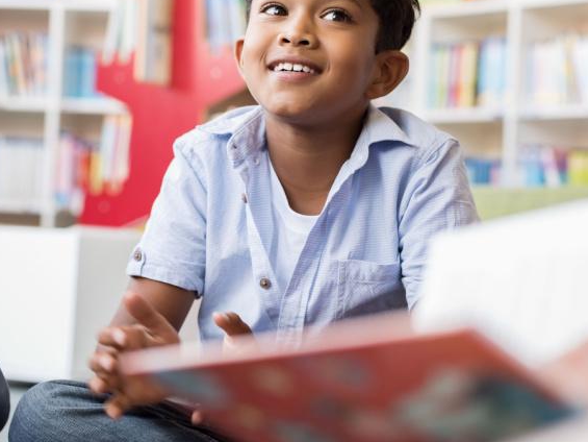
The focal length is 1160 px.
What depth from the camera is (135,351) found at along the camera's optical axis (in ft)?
2.85

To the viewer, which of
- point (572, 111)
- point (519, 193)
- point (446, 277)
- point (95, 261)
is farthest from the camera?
point (572, 111)

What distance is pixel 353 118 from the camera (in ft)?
4.53

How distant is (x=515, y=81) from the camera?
410cm

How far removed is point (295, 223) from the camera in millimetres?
1328

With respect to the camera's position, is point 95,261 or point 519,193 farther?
point 95,261

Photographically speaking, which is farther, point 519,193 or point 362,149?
point 519,193

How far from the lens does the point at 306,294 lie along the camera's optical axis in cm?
128

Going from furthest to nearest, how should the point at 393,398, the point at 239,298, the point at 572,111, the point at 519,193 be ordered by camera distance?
the point at 572,111 > the point at 519,193 > the point at 239,298 > the point at 393,398

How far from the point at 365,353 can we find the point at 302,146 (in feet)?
3.19

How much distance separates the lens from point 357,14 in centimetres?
137

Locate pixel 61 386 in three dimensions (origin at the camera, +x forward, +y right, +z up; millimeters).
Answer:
(1310, -263, -187)

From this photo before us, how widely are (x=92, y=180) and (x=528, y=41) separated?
1.75 metres

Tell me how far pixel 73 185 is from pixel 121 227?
1468mm

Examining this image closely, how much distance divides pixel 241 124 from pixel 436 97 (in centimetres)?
306

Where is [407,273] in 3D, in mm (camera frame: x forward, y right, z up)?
(1292, 126, -58)

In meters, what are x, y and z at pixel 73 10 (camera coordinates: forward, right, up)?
(4.52, -0.86, 0.82)

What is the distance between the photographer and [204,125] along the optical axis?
141cm

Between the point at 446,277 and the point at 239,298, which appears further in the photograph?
the point at 239,298

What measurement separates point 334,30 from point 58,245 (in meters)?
1.68

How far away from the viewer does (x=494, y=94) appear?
423 cm

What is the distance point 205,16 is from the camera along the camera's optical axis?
322cm

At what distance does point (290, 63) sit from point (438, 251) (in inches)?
31.9
